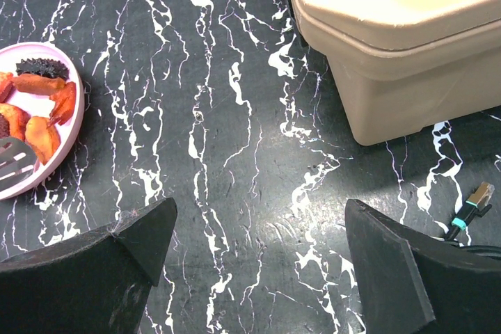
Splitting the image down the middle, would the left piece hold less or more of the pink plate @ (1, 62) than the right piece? more
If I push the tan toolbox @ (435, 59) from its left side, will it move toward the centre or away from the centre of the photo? away from the centre
